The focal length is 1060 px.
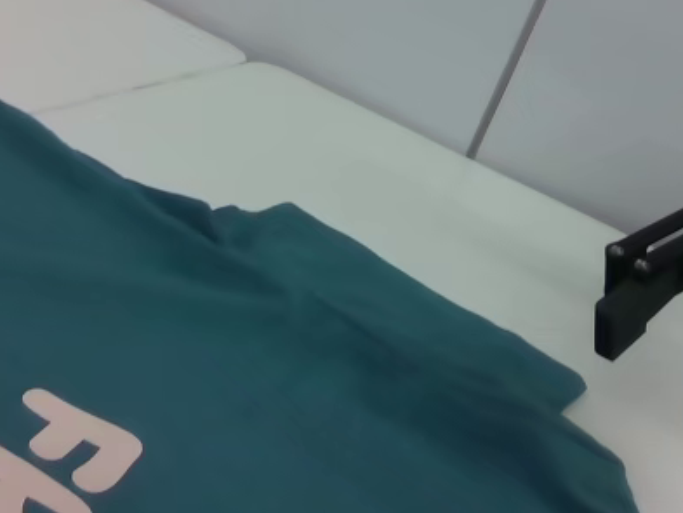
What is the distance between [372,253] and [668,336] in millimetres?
191

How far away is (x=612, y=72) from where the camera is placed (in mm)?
763

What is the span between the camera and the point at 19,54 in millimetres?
666

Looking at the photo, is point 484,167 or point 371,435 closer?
point 371,435

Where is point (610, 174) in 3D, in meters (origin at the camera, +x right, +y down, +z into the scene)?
(0.197, -0.060, 0.784)

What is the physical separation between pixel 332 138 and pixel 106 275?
303 millimetres

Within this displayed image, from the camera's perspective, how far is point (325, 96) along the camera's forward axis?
81.8cm

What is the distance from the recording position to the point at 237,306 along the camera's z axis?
479 millimetres

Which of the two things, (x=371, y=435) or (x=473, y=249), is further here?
(x=473, y=249)

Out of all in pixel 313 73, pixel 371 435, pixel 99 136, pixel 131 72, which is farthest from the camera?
pixel 313 73

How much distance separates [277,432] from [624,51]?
46.5 cm

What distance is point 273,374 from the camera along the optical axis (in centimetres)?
44.3

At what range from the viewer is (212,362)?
43.5 centimetres

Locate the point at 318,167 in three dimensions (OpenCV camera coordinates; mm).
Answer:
(-15, -57, 680)

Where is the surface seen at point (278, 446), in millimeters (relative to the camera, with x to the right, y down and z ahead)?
(-24, 72, 403)

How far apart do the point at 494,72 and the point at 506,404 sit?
0.380m

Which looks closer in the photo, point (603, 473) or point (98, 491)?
point (98, 491)

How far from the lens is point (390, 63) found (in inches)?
32.30

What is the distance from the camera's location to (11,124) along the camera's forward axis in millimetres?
556

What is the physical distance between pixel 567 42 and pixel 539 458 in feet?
1.330

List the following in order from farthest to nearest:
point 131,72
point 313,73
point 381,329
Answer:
1. point 313,73
2. point 131,72
3. point 381,329

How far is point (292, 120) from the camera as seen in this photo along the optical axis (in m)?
0.741

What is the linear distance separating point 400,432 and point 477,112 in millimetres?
417
